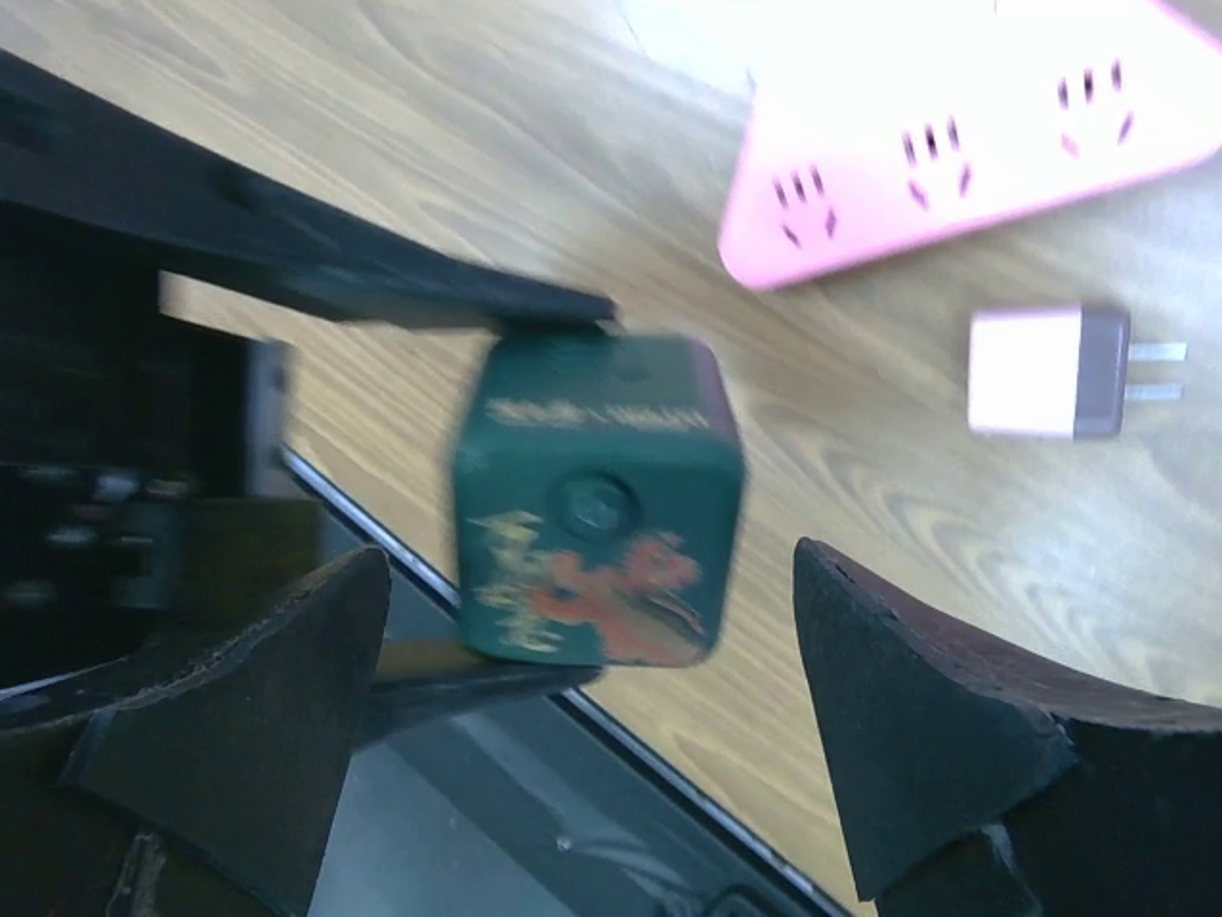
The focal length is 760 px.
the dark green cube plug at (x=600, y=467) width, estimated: 5 centimetres
